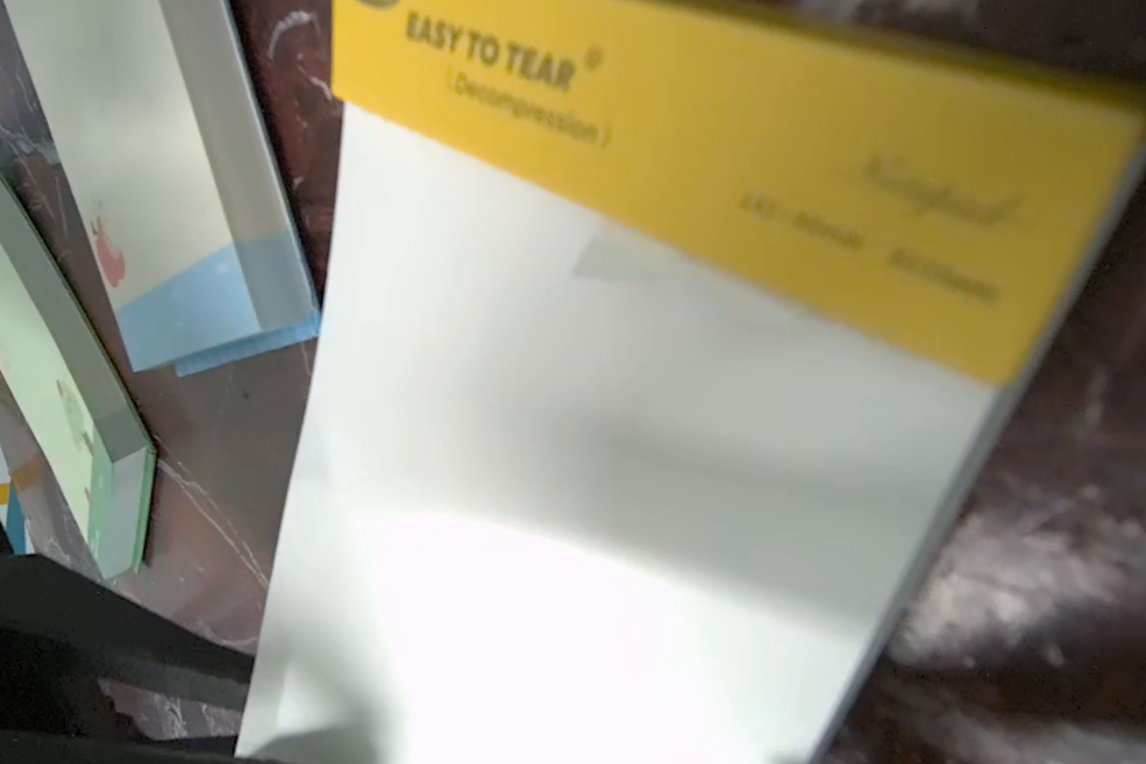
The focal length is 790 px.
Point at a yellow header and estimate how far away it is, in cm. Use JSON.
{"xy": [896, 178], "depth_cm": 7.0}
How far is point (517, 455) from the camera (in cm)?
11.9
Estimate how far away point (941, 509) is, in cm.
8.1
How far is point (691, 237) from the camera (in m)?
0.085
